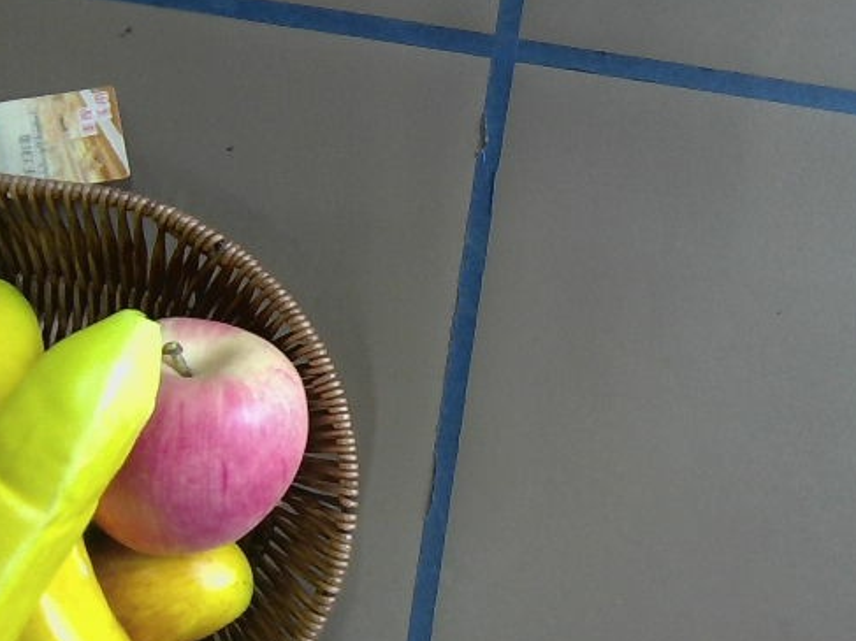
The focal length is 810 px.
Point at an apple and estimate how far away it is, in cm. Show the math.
Location: (211, 464)
Edges: (177, 552), (249, 332)
Size in the image = sqrt((249 - 177)**2 + (552 - 332)**2) = 231 px
Physical size ~ 7.9 cm
Distance from the camera = focal length * physical size / size in the image = 810 * 7.9 / 231 = 27.7 cm
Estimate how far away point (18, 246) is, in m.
0.32
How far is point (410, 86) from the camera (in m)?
0.35
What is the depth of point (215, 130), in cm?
34.4
